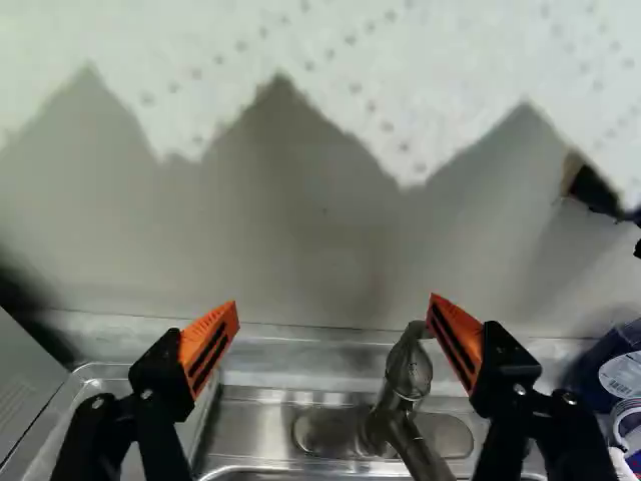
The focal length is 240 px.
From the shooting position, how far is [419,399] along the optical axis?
243 mm

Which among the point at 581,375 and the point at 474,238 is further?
the point at 581,375

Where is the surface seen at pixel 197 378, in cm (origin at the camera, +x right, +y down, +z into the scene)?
(-7.2, 7.0, 12.9)

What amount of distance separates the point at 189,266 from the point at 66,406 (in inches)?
11.54

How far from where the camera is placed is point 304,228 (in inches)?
10.73

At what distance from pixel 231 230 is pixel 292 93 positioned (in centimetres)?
15.8

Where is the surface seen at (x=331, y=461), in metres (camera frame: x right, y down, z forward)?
(0.001, 0.284, 0.316)

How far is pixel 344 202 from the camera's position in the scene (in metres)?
0.252

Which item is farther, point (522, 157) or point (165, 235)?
point (165, 235)

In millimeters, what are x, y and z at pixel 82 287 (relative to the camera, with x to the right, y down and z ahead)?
(-358, 55, 339)

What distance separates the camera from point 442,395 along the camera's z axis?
0.396 metres

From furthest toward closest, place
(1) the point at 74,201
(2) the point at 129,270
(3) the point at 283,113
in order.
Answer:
(2) the point at 129,270 > (1) the point at 74,201 > (3) the point at 283,113

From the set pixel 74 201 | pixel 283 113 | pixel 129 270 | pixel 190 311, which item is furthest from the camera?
pixel 190 311

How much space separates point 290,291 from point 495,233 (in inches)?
10.29

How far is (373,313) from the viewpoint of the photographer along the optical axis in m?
0.356

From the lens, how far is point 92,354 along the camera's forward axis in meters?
0.376

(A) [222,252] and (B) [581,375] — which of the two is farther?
(B) [581,375]

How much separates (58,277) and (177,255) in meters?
0.198

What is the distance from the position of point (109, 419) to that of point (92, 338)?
38.4 cm

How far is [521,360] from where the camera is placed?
4.45 inches

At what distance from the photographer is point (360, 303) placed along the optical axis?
1.127ft

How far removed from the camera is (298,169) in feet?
0.763

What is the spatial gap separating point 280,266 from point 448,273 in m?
0.215
